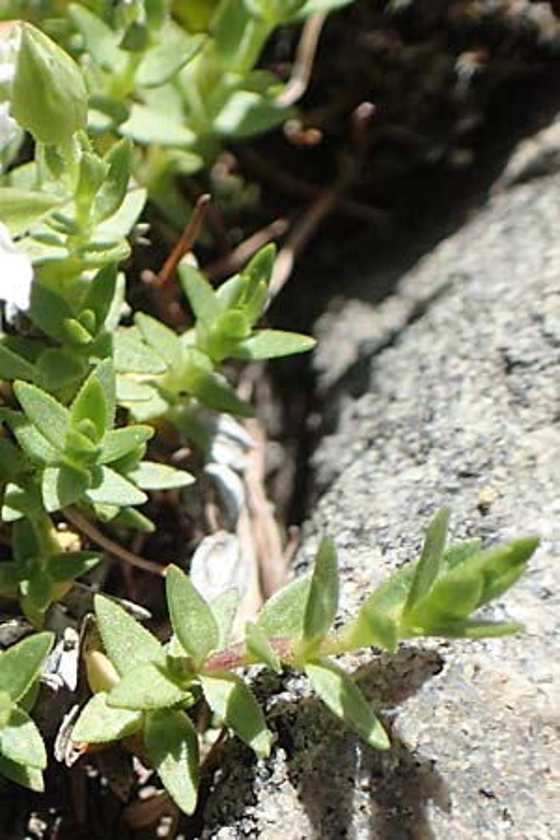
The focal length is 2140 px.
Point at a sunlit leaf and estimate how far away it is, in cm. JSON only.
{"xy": [174, 755], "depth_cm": 17.1}
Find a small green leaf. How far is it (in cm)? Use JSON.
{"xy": [322, 596], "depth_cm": 16.5}
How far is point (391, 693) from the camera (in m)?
0.17
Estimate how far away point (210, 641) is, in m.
0.17
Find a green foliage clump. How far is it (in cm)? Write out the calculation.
Pixel: (279, 648)
Edges: (73, 730), (536, 544)
Size in pixels = √((536 - 73)² + (730 - 544)²) = 499 px
Physical size ≈ 4.0 cm
Distance from the camera = focal length · physical size / size in pixels = 2140 · 4.0 / 499 = 17.2 cm
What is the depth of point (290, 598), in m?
0.17
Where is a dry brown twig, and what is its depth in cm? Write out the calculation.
Pixel: (322, 204)
Edges: (269, 299), (374, 107)
Size in pixels = √((374 - 269)² + (299 - 107)²) = 219 px
Physical size ≈ 2.4 cm
Distance from the camera = focal length · physical size / size in pixels = 2140 · 2.4 / 219 = 23.5 cm
